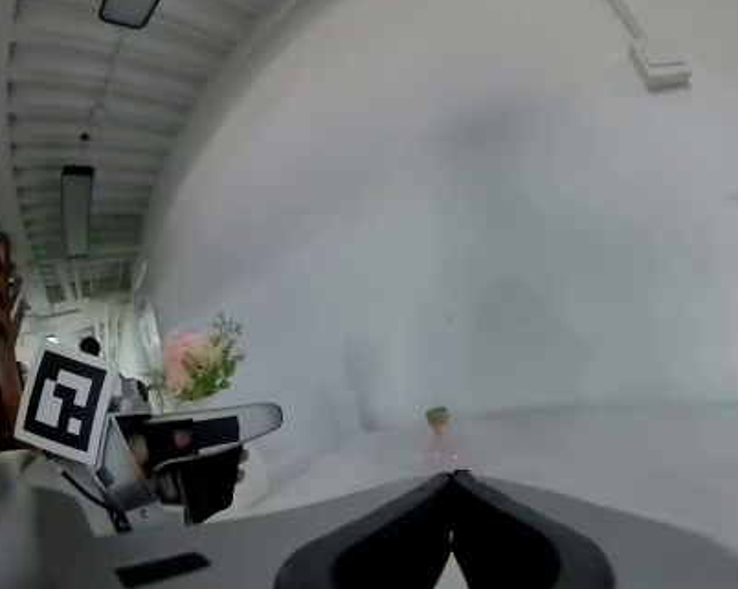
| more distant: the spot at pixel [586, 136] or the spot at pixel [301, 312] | the spot at pixel [301, 312] |
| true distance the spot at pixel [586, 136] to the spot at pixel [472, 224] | 0.258 metres |
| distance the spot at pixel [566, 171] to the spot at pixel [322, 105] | 0.671 metres |
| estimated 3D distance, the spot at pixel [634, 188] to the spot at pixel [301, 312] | 0.838 metres |
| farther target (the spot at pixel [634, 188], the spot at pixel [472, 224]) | the spot at pixel [472, 224] |
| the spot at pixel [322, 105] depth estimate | 0.748 metres |
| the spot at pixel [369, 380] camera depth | 0.690 metres |
